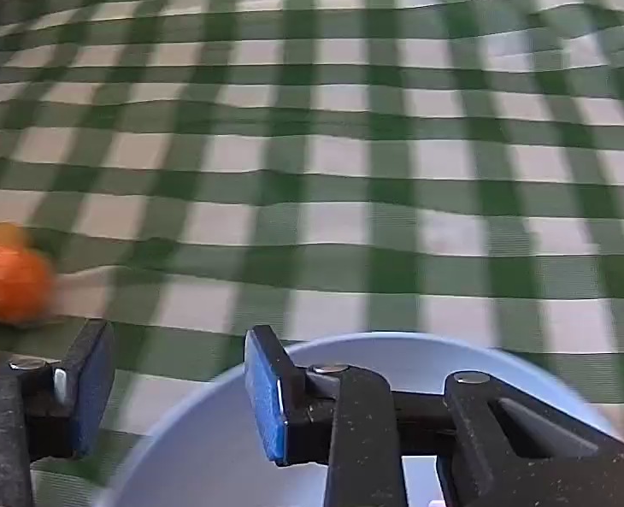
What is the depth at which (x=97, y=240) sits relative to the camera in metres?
0.322

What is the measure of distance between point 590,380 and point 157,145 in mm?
275

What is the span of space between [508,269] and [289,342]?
11.6 cm

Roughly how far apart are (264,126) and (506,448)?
1.085ft

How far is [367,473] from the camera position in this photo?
7.3 centimetres

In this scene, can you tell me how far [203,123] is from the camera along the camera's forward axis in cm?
38.9

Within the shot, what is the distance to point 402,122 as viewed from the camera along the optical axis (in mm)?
388

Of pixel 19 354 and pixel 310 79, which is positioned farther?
pixel 310 79

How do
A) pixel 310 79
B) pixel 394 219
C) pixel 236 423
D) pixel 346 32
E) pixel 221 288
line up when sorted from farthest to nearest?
1. pixel 346 32
2. pixel 310 79
3. pixel 394 219
4. pixel 221 288
5. pixel 236 423

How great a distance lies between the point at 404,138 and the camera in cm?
37.8

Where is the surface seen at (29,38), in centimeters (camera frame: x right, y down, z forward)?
(-23.0, -17.8, 47.0)

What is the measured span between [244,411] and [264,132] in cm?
19.9

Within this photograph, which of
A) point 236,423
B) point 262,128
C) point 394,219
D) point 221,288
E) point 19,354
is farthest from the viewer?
point 262,128

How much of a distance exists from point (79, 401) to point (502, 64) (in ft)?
1.347

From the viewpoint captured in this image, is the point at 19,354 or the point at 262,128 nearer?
the point at 19,354

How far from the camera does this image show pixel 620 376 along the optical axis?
10.54 inches

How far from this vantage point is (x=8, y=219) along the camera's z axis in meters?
0.327

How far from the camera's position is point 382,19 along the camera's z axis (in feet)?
1.497

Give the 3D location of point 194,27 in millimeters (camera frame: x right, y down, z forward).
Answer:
(-87, -172, 462)

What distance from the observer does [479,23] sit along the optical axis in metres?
0.436

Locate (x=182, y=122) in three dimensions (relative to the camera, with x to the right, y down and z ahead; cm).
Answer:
(-8.0, -8.2, 38.9)

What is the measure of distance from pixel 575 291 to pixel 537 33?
0.216 meters
